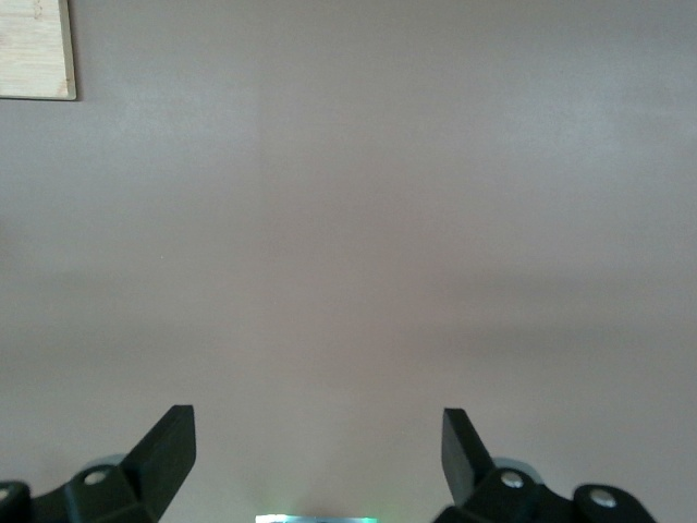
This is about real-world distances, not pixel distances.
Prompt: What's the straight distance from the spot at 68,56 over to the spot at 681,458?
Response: Roughly 1037 mm.

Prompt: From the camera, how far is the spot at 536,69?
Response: Roughly 527 mm.

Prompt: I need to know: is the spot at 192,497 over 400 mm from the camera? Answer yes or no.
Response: Yes.

